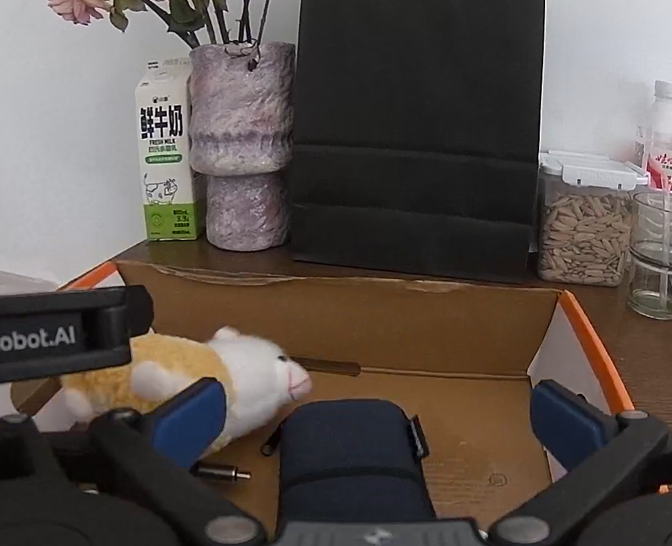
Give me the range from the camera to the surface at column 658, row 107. Approximately 44.0 cm
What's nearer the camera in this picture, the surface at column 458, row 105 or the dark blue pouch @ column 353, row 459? The dark blue pouch @ column 353, row 459
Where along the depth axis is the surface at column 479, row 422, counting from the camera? Approximately 28.6 cm
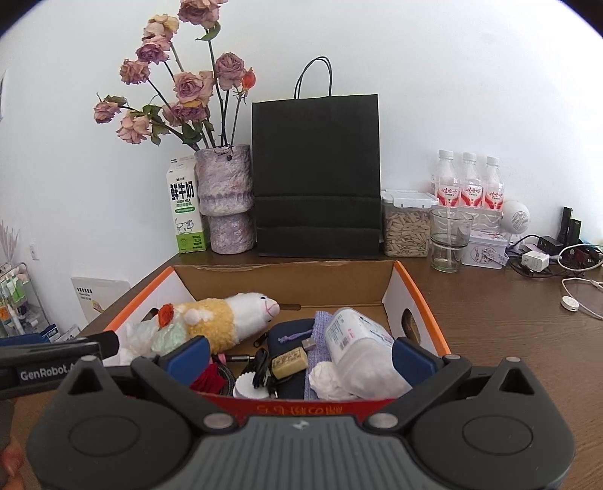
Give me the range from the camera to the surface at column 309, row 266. Approximately 37.1 cm
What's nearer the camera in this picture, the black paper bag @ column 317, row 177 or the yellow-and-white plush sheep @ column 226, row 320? The yellow-and-white plush sheep
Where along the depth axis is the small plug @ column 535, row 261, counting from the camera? Approximately 44.7 cm
